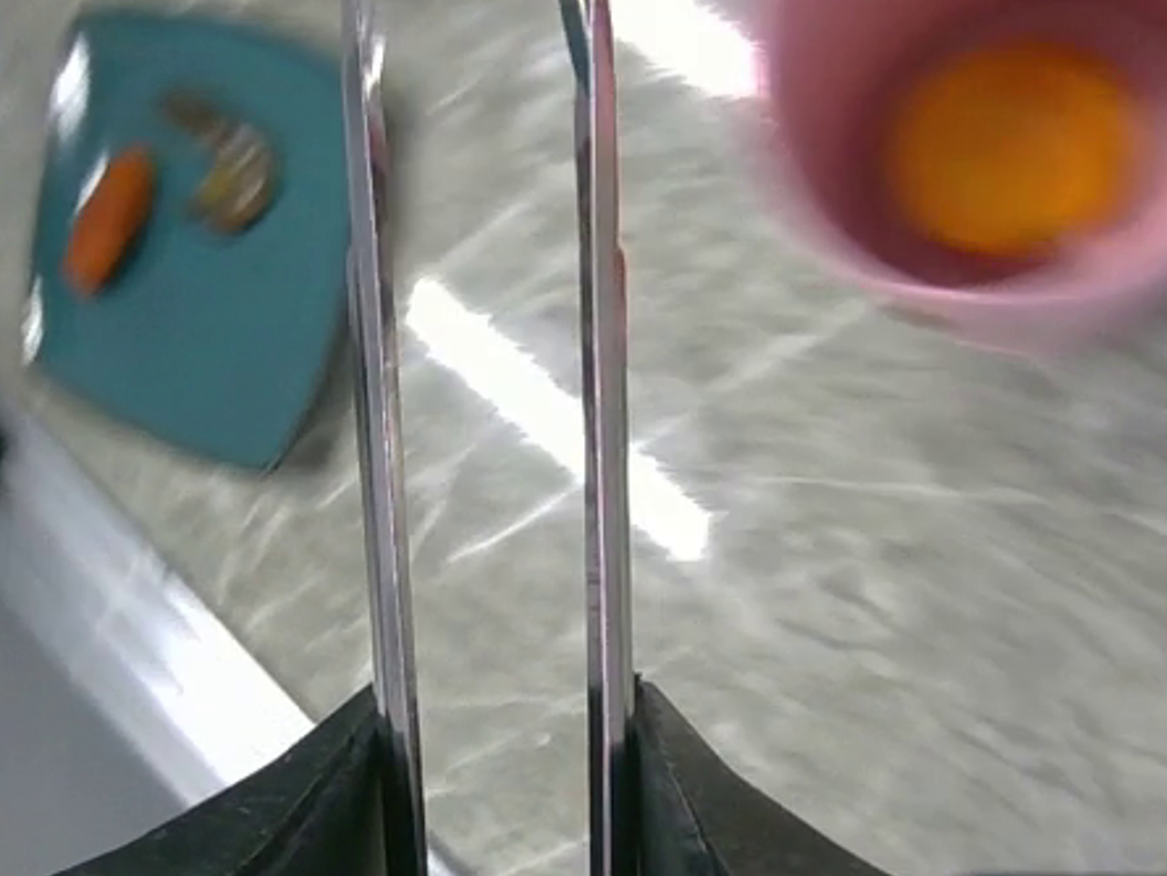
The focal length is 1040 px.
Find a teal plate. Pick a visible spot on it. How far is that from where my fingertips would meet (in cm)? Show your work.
Where the fingertips would meet: pixel (512, 699), depth ~ 14.9 cm
Teal plate: pixel (205, 347), depth ~ 46.2 cm
Forward = object depth - fingertip depth = 46.2 - 14.9 = 31.3 cm
Right of the fingertips ~ -14.9 cm
Down from the fingertips ~ -11.9 cm
Distance = sqrt(forward**2 + right**2 + down**2) = sqrt(31.3**2 + (-14.9)**2 + (-11.9)**2) = 36.7 cm
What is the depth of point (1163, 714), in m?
0.326
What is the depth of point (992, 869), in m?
0.355
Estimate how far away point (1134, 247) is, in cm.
30.8
